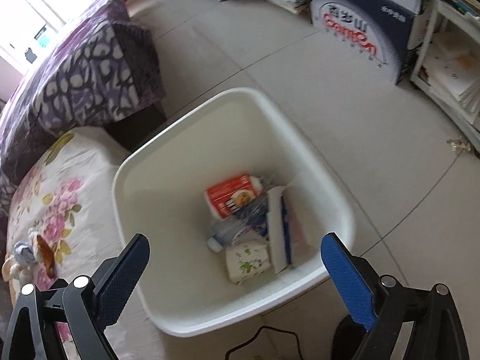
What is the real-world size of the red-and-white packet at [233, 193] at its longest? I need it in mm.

It comes to about 101 millimeters.

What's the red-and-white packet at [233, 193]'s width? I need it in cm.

Maybe 5.6 centimeters.

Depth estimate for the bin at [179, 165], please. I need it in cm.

Maybe 30.4 centimeters.

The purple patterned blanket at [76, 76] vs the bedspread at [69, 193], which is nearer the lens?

The bedspread is closer to the camera.

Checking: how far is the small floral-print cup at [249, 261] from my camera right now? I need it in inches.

15.3 inches.

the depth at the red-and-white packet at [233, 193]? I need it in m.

Roughly 0.385 meters.

